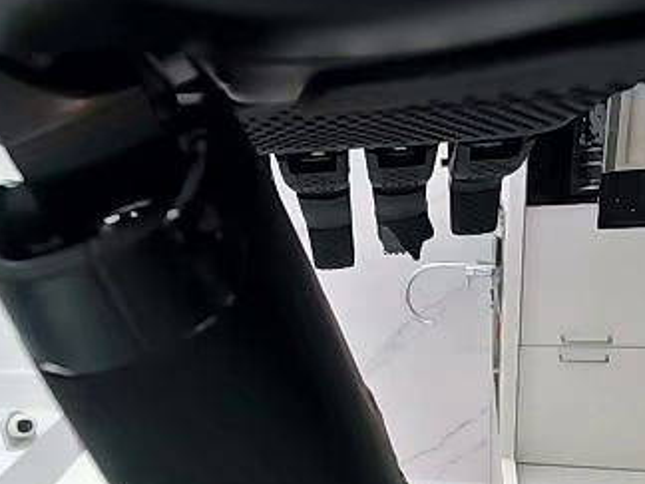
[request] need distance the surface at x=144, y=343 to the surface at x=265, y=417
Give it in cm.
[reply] 1.7 cm
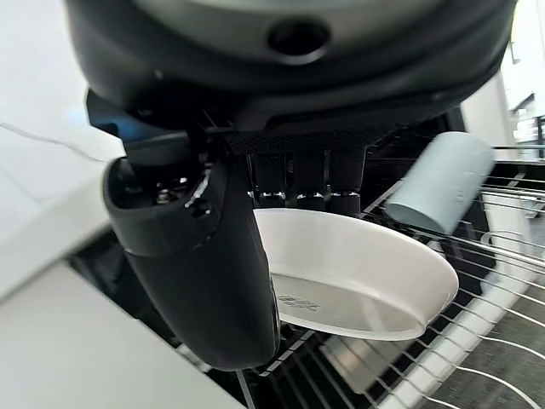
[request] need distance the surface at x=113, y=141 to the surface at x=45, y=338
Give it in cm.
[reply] 21.4 cm
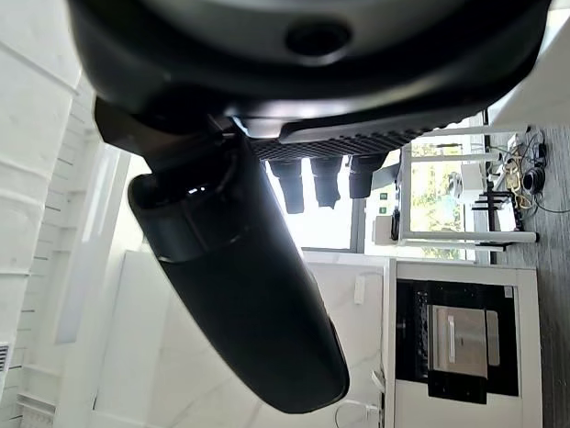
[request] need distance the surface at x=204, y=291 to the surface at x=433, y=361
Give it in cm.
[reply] 141.8 cm
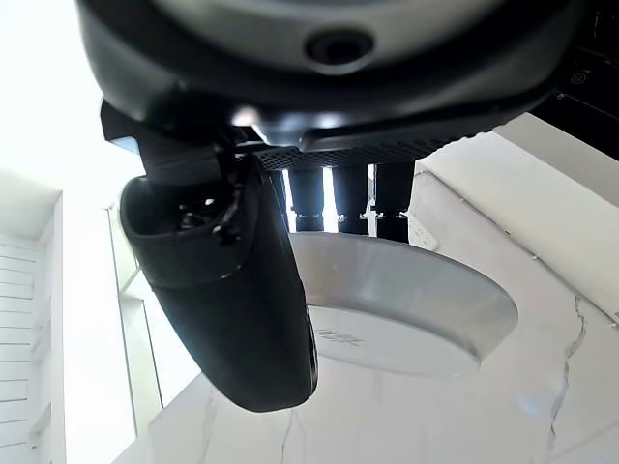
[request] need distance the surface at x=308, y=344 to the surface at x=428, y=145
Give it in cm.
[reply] 6.4 cm
